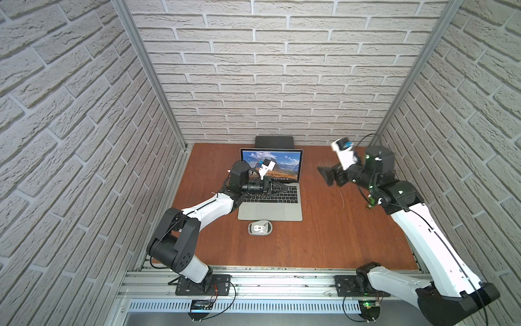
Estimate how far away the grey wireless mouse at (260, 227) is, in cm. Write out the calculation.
True size ≈ 11.2 cm
Opposite edges: (247, 227), (272, 227)
Size in the image = 272 - 247 = 25 px
Focal length ≈ 200 px
Depth = focal length · true size / size in the image = 200 · 11.2 / 25 = 89.6 cm
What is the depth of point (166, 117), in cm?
106.2
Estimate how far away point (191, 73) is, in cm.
91.8
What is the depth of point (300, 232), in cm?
89.2
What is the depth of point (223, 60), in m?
0.87
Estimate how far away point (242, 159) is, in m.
0.97
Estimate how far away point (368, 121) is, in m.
1.13
